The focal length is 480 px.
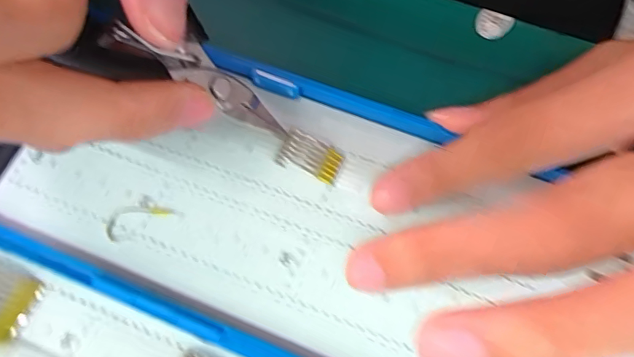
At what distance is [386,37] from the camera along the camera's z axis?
7.58 inches

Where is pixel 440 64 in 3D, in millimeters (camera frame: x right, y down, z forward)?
(47, -43, 182)

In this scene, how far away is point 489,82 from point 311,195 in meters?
0.076

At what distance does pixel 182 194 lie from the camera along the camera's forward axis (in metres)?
0.162

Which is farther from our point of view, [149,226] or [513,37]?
[513,37]

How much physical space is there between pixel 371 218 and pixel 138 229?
0.249ft

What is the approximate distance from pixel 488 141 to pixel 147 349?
0.117 m

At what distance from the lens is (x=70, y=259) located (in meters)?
0.149

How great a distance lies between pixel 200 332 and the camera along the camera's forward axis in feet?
0.454

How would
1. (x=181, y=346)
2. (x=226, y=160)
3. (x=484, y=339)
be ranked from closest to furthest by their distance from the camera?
(x=484, y=339) < (x=181, y=346) < (x=226, y=160)

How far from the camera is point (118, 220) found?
0.158 metres

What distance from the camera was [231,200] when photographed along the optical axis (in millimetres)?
161

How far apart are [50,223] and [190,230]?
0.047m

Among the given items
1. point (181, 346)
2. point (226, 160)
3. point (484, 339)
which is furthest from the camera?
point (226, 160)

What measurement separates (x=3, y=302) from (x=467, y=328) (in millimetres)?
134

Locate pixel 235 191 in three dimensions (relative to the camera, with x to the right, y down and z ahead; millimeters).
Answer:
(-27, 4, 162)

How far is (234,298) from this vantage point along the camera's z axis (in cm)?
14.8

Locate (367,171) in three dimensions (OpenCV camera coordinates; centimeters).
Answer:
(1.7, -0.2, 16.3)

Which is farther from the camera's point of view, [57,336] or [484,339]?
[57,336]

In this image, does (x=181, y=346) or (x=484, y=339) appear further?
(x=181, y=346)

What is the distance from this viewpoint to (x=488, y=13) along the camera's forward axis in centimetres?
19.0

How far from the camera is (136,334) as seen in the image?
145mm

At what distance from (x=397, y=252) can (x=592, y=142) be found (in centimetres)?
5.8
